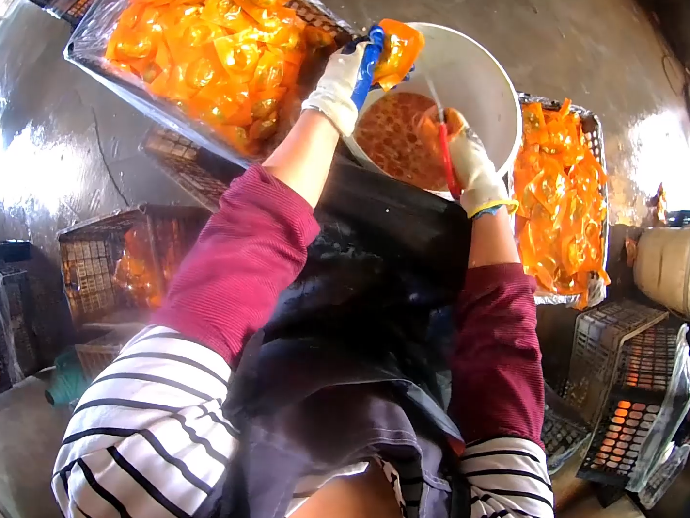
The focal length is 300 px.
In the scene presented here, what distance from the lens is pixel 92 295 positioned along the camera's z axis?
2.326 ft

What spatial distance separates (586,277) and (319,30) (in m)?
0.782

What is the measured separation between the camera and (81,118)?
0.780m

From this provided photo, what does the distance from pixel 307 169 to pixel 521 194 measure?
458 mm

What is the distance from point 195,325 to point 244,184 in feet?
0.498

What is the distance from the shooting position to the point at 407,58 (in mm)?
304

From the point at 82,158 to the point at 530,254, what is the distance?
4.896 feet

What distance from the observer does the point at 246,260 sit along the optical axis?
0.244 m

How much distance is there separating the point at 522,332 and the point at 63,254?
1091 millimetres

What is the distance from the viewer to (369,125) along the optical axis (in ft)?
2.202

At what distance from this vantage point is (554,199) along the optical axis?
0.486 meters

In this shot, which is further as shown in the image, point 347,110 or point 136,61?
point 136,61

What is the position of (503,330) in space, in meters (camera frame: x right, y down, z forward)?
(0.163, 0.074, 0.267)

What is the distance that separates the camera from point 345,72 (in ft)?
0.954

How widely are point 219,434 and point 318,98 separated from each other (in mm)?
322

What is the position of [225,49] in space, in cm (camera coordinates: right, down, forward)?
(-19.1, -34.6, 37.5)

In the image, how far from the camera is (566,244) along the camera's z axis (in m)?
0.526

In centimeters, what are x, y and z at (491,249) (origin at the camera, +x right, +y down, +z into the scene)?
(16.3, -0.8, 30.4)

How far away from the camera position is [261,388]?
0.631 ft
